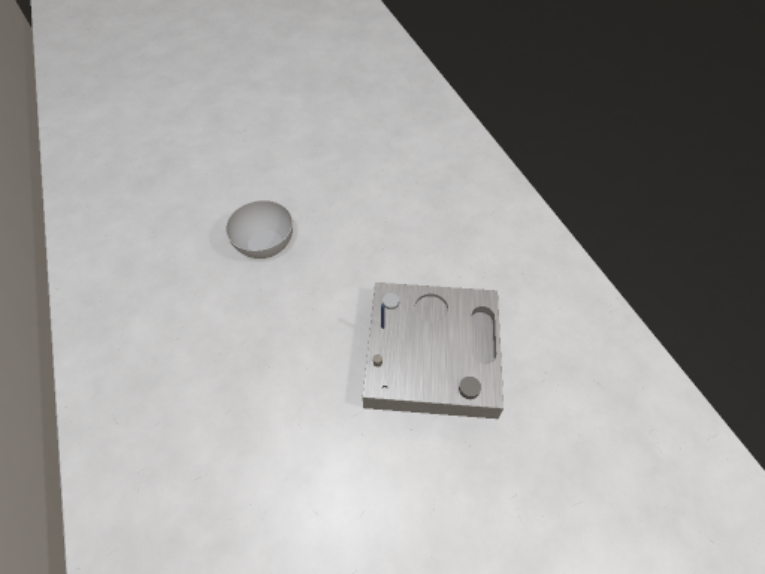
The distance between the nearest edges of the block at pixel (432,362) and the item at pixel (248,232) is 14.7 cm.
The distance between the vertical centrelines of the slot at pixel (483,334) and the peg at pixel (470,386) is 8.0 cm.
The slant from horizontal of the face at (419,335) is 0°.
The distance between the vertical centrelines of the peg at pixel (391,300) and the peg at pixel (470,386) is 15.5 cm.
